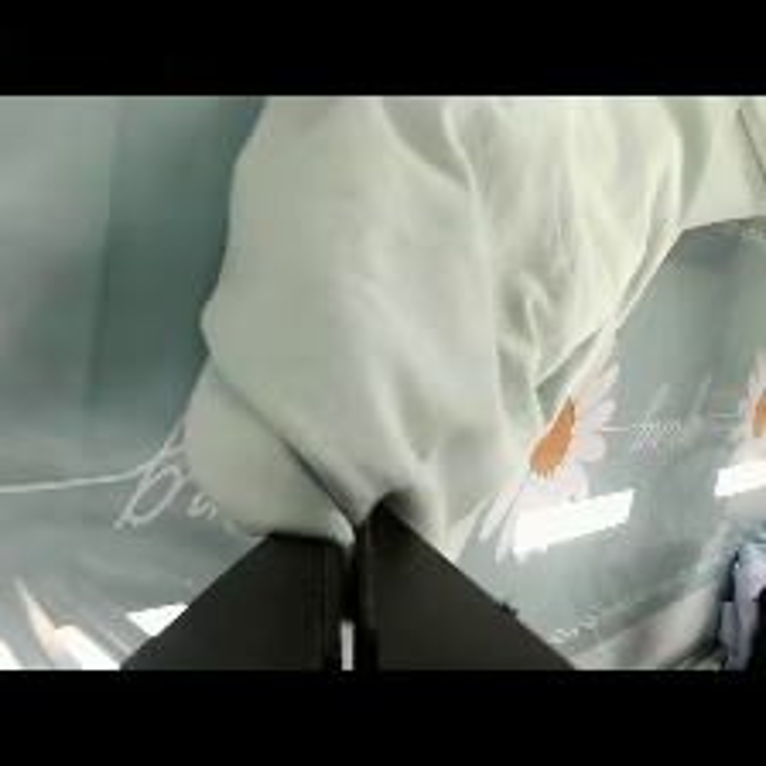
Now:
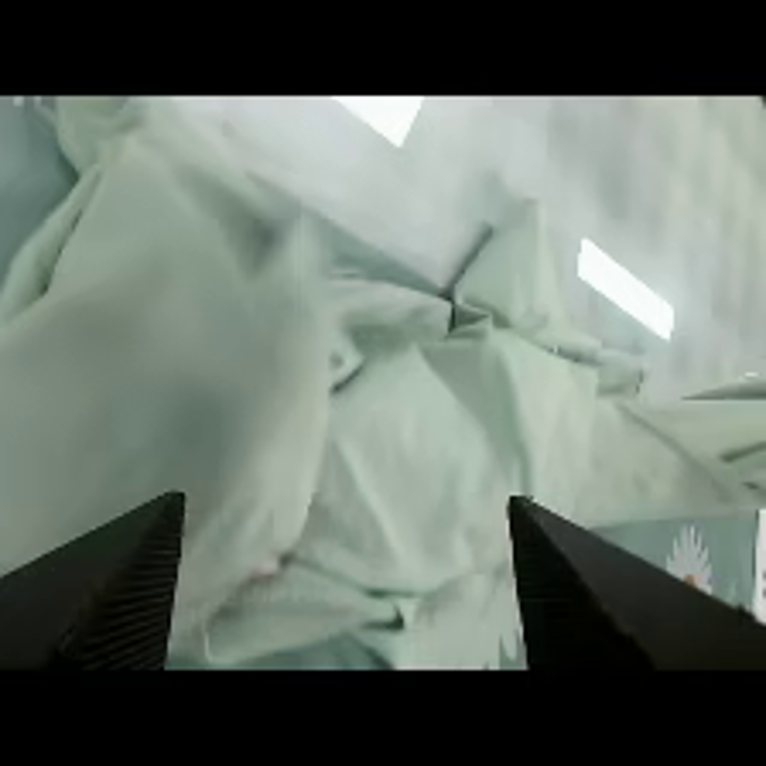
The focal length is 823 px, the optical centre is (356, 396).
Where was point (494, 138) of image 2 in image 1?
out of view
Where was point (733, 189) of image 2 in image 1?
out of view
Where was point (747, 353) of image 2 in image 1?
out of view
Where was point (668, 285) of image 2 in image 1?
out of view
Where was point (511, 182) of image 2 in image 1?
out of view
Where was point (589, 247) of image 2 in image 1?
out of view
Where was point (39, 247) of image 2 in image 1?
out of view
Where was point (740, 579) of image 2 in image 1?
out of view
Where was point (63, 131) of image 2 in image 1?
out of view
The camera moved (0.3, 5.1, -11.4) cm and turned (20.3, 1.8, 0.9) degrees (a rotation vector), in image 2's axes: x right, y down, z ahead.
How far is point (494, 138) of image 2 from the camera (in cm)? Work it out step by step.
Same point in image 1: out of view, so can't triangulate
Depth: about 45.9 cm
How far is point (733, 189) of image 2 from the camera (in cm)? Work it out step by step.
Same point in image 1: out of view, so can't triangulate
Depth: about 77.4 cm
